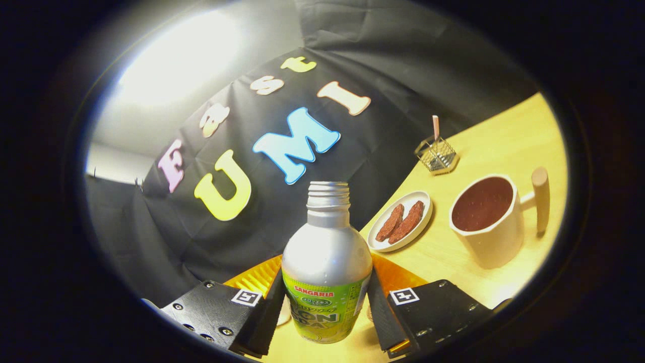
The orange ribbed coaster at pixel column 393, row 275 appears at a camera distance of 9.1cm.
Of the silver bottle at pixel column 326, row 262 and the spot at pixel column 298, row 189, nearest the camera position is the silver bottle at pixel column 326, row 262.
Along the camera's viewing axis, the spot at pixel column 364, row 129 is 69.6cm out.
The actual distance between the spot at pixel column 364, row 129 and the orange ribbed coaster at pixel column 393, row 275 is close to 72.0cm.
